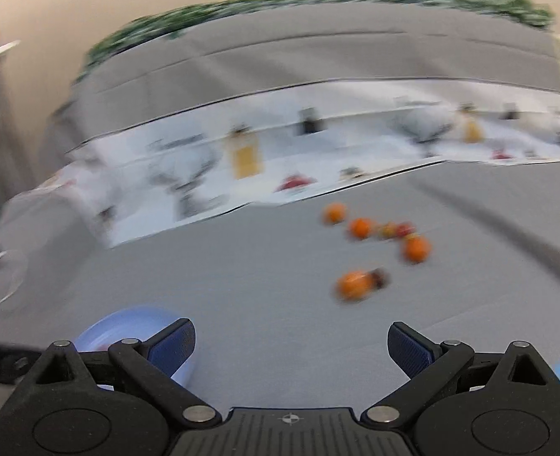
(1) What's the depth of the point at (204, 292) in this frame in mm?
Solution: About 458 millimetres.
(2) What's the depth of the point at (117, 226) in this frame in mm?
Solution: About 664 millimetres.
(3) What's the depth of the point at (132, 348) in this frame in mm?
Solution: About 83 millimetres.
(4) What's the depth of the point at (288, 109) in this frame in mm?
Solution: About 693 millimetres.
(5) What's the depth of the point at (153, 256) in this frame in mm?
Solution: About 567 millimetres.
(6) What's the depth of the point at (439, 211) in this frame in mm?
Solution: About 536 millimetres.
